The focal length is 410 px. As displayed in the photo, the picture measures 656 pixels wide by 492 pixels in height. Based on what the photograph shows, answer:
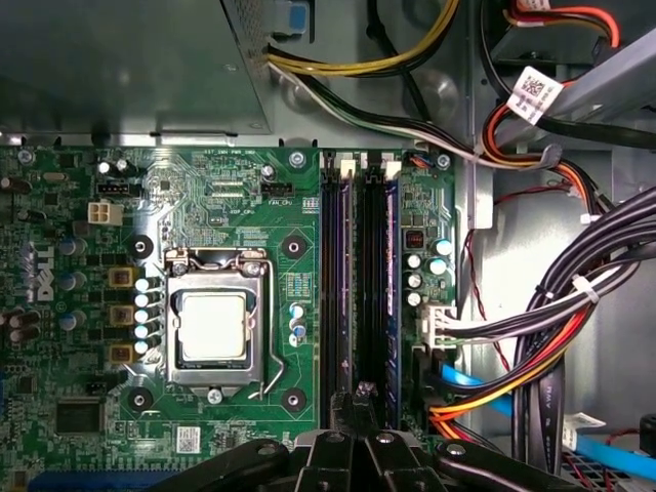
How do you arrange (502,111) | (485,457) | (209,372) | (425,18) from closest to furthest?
(485,457) → (502,111) → (209,372) → (425,18)

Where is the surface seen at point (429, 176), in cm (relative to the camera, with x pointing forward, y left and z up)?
(20.5, -5.1, 3.7)

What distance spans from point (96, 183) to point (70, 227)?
0.083 ft

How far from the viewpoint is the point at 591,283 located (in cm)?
15.0

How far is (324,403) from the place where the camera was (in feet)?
0.644

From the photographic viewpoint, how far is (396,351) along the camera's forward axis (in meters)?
0.176

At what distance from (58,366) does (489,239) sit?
0.757 ft

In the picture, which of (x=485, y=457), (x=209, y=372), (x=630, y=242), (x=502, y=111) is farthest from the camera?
(x=209, y=372)

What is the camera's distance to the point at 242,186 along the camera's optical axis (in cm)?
20.2

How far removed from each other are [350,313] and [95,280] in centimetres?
12.6

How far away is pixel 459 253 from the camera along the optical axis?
0.214 meters

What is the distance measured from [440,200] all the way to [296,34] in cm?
11.6

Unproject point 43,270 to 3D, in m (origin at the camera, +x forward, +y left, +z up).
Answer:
(0.198, 0.141, -0.010)

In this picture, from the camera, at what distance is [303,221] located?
0.203 metres

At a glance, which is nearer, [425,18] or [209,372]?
[209,372]

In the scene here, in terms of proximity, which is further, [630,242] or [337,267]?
[337,267]

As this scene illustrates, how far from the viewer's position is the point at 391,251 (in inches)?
7.28

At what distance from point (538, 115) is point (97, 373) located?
0.735 feet

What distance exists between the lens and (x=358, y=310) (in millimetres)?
200

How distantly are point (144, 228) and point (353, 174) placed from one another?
0.106 m

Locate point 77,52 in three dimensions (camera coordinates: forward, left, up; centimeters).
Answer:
(12.5, 7.8, 6.2)

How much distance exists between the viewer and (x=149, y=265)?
19.9 cm
